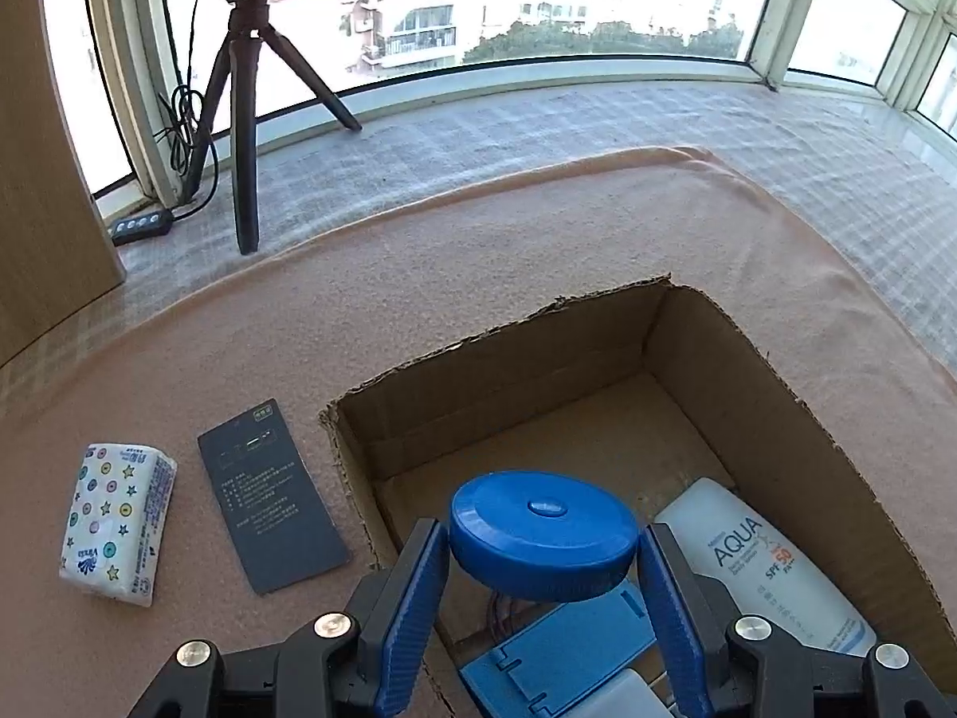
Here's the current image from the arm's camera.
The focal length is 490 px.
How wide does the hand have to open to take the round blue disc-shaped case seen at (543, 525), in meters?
about 0.046 m
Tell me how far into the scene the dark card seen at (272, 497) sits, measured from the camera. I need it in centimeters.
about 20.4 cm
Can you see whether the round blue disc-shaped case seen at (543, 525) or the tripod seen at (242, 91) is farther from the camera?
the tripod
